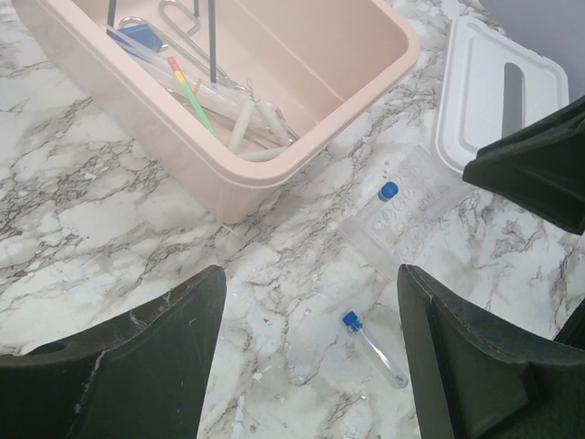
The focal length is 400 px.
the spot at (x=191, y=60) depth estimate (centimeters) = 42.5
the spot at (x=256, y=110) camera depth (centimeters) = 38.3
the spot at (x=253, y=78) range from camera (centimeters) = 43.8
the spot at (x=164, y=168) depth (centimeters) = 37.0
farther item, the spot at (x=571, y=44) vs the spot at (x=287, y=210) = spot at (x=571, y=44)
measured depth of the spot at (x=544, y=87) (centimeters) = 55.9
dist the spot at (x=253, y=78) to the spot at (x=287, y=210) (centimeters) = 15.6
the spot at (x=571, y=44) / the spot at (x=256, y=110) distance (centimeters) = 53.9
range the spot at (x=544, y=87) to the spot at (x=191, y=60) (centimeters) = 50.3
